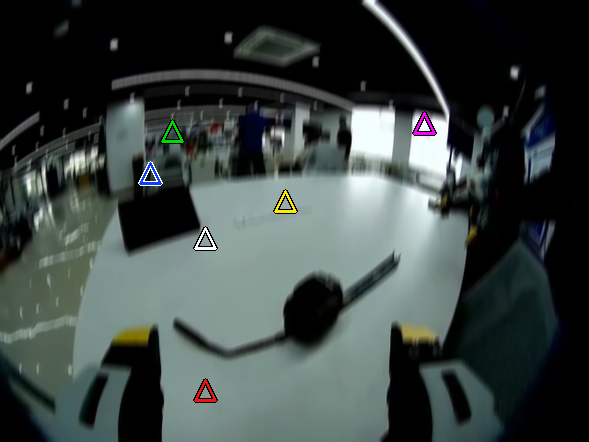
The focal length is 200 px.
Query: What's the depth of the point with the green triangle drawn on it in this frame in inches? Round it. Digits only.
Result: 210
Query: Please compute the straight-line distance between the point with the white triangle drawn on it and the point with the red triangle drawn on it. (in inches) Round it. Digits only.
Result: 15
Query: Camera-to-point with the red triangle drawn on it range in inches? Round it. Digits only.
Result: 6
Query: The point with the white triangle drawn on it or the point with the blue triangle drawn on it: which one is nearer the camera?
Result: point with the white triangle drawn on it
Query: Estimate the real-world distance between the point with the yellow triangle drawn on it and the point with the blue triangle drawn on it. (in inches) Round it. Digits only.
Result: 120
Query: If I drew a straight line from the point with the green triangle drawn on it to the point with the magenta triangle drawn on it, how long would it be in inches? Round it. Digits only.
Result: 313
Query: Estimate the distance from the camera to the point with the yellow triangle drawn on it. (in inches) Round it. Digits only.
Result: 31
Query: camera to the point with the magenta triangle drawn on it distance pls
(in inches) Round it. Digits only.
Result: 146
